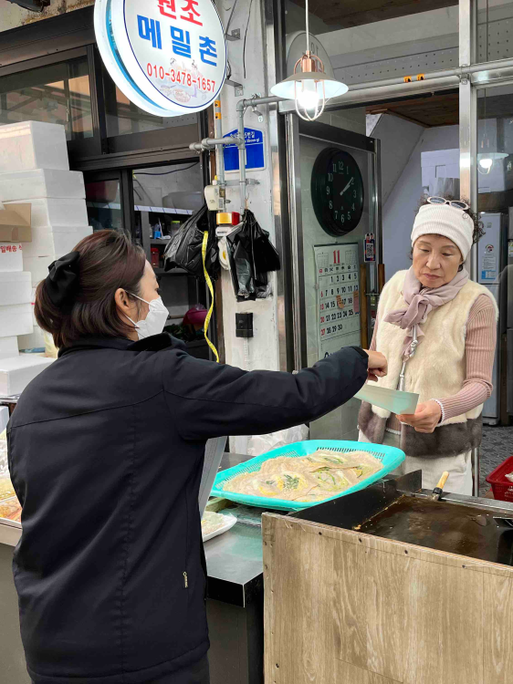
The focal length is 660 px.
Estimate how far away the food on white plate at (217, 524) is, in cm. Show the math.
Edges: (201, 535), (236, 518)
True size ≈ 10.7 cm
Apparent size = √((236 − 201)² + (535 − 518)²) = 39 px
Depth = focal length × true size ÷ apparent size = 660 × 10.7 ÷ 39 = 181.1 cm
